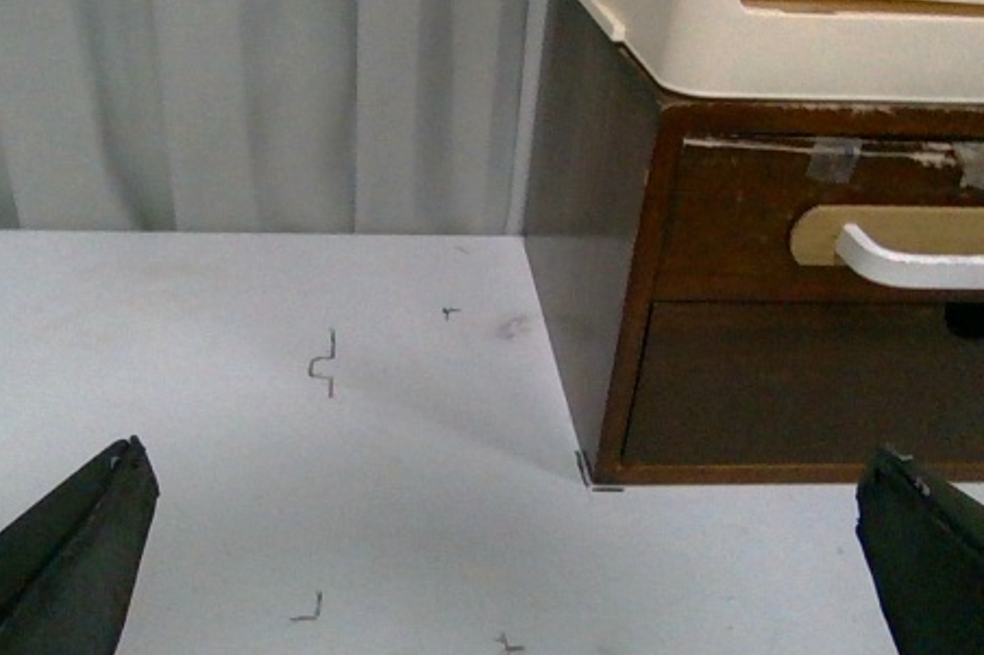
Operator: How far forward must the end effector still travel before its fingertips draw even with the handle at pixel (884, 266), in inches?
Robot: 9.2 inches in the pointing direction.
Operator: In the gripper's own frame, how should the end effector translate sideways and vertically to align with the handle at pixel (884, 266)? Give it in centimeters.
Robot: Aligning the claw with the handle at pixel (884, 266) in gripper coordinates takes 18.9 centimeters to the right and 11.0 centimeters down.
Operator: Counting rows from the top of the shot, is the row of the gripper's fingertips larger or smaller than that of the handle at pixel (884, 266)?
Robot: The row number is larger for the gripper's fingertips.
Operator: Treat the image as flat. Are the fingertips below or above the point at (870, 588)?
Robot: In the image, the fingertips are above the point at (870, 588).
